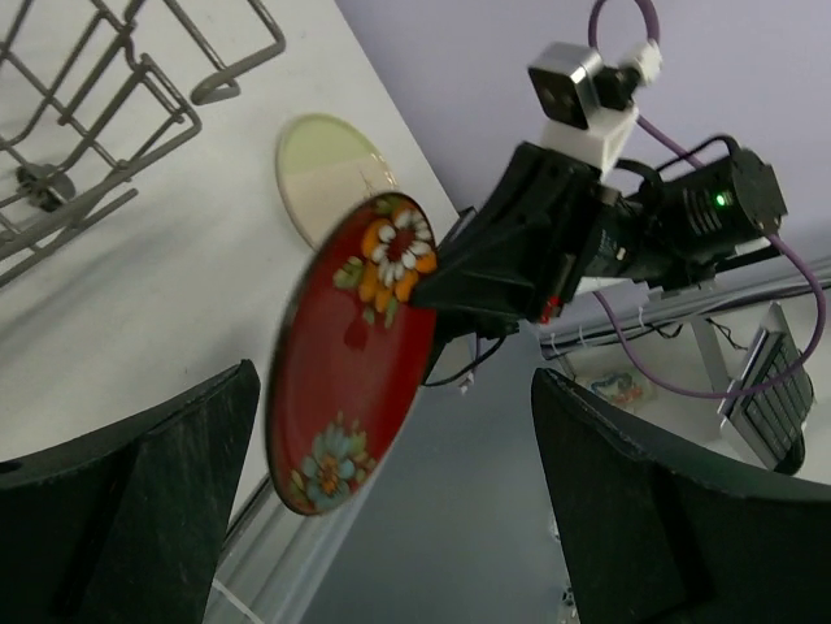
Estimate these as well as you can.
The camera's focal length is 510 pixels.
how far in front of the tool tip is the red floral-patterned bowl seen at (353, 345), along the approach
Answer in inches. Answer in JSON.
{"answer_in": 2.9}
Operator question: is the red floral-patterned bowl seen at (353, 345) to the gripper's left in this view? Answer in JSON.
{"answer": true}
